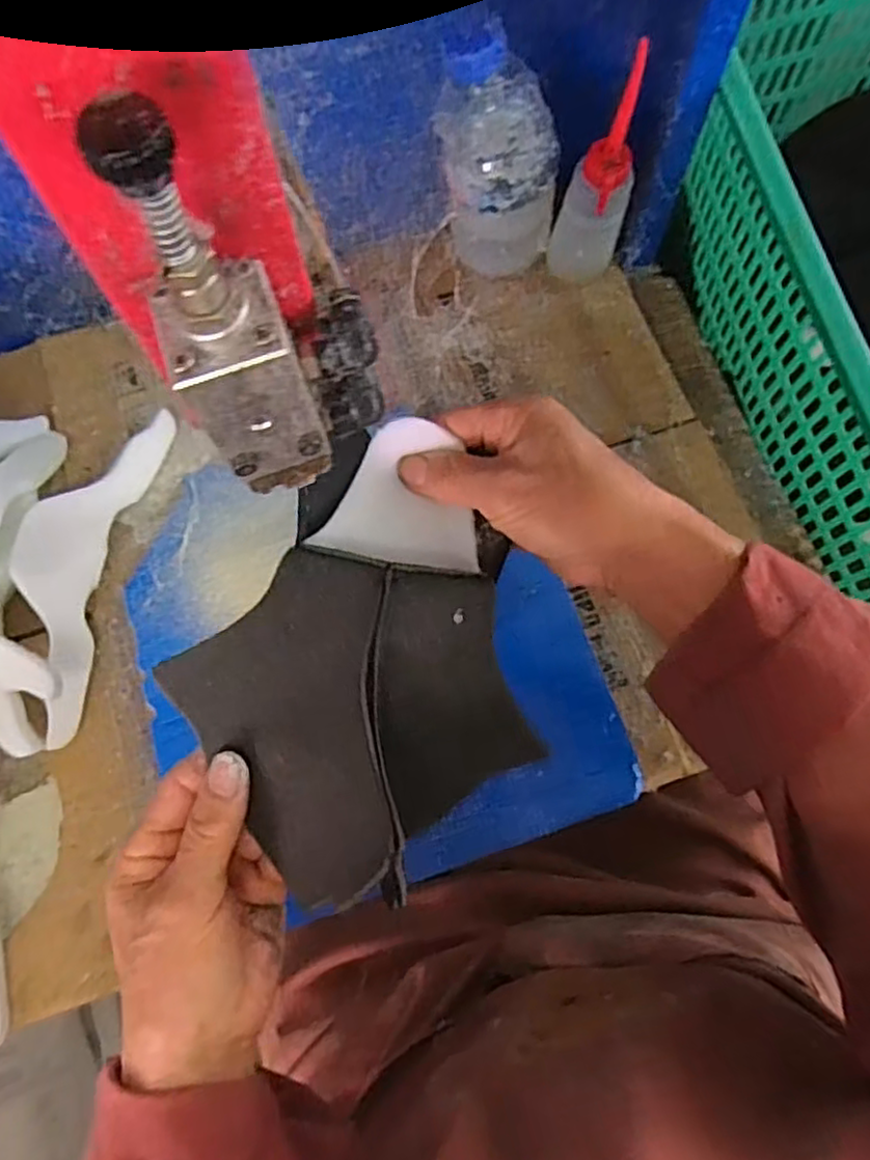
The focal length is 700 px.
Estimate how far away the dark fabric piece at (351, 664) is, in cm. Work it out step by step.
Opposite edges: (334, 447), (533, 764)
Real size ≈ 16.7 cm
Size in pixels = sqrt((533 - 334)^2 + (764 - 447)^2) = 374 px
Distance from the camera = focal length * real size / size in pixels = 700 * 16.7 / 374 = 31.3 cm
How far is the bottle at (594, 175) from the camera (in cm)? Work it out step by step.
Opposite edges: (648, 39), (568, 281)
Real size ≈ 18.4 cm
Size in pixels = sqrt((648 - 568)^2 + (281 - 39)^2) = 255 px
Distance from the camera = focal length * real size / size in pixels = 700 * 18.4 / 255 = 50.5 cm
